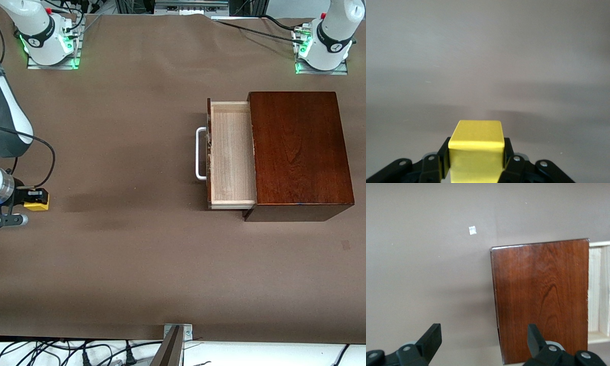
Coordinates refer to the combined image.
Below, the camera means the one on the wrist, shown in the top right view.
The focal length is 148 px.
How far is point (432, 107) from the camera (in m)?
0.29
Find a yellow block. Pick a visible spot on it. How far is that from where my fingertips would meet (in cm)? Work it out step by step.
Where the fingertips would meet: at (479, 145), depth ≈ 16.4 cm
Yellow block: at (476, 150), depth ≈ 12.8 cm
Forward = object depth − fingertip depth = 12.8 − 16.4 = -3.6 cm
Right of the fingertips ≈ 0.0 cm
Down from the fingertips ≈ -0.9 cm
Distance = √(forward² + right² + down²) = √((-3.6)² + 0.0² + (-0.9)²) = 3.7 cm
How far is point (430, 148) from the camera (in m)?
0.31
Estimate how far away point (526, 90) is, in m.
0.27
